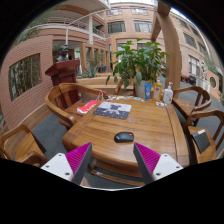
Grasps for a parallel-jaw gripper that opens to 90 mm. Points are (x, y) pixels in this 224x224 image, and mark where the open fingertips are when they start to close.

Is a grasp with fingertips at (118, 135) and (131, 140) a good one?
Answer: No

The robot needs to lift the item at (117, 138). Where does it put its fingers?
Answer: [[117, 132], [120, 145]]

